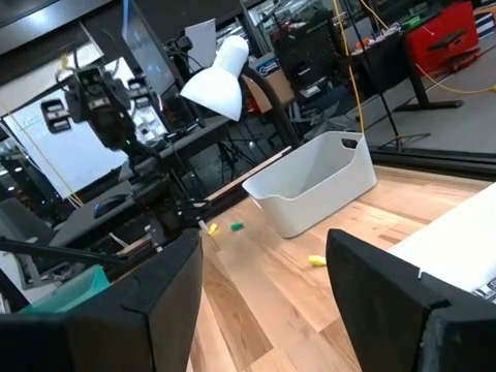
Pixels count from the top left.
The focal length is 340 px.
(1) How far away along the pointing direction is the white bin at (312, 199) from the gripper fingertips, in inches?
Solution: 14.2 in
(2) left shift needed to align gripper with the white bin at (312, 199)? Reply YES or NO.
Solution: NO
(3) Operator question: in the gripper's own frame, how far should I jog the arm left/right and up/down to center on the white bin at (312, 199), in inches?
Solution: right 3.9 in and down 5.4 in
